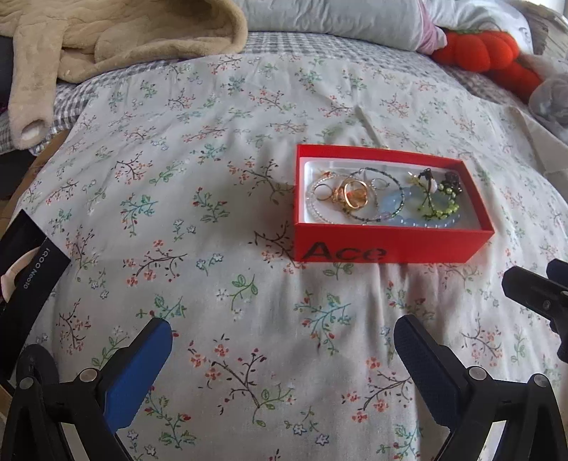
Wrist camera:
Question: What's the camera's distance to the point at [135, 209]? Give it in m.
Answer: Close to 0.248 m.

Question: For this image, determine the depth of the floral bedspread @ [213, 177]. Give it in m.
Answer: The floral bedspread @ [213, 177] sits about 0.276 m away.

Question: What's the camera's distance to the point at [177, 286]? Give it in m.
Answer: Approximately 0.205 m.

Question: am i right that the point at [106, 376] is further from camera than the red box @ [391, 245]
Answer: no

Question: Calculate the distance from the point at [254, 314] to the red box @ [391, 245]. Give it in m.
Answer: The distance is about 0.124 m.

